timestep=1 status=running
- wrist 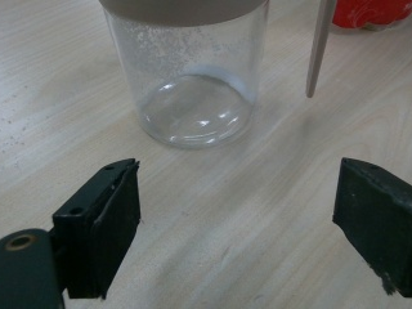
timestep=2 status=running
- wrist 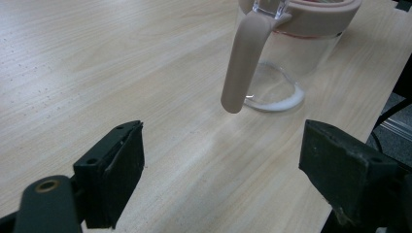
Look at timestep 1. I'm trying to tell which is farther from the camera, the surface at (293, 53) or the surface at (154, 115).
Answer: The surface at (293, 53).
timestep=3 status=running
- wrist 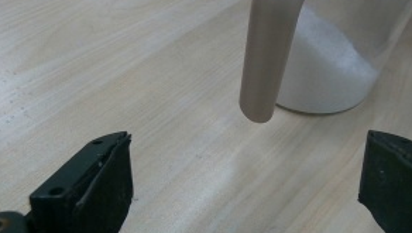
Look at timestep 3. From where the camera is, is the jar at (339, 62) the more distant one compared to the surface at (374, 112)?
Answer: Nope.
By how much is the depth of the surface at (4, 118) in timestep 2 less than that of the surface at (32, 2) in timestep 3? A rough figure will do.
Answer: 10 cm.
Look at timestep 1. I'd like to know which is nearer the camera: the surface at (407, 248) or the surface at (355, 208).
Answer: The surface at (407, 248).
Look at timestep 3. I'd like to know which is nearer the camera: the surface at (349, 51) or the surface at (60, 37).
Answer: The surface at (349, 51).
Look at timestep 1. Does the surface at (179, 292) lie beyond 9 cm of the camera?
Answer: Yep.
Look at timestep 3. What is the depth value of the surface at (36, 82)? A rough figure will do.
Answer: 20 cm.
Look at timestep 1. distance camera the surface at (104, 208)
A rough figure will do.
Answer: 7 cm.
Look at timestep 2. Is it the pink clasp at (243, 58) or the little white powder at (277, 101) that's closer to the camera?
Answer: The pink clasp.
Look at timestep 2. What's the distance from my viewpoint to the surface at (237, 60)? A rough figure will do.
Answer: 13 cm.
